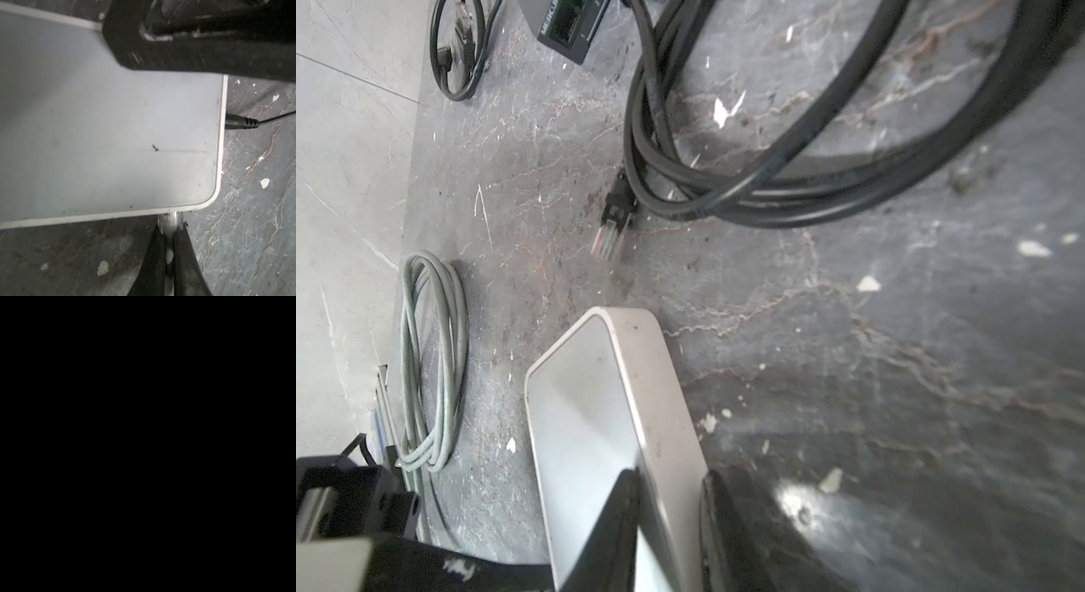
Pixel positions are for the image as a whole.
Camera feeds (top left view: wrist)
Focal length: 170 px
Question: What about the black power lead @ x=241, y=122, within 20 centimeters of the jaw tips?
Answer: yep

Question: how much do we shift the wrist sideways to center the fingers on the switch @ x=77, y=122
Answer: 3.8 centimeters left

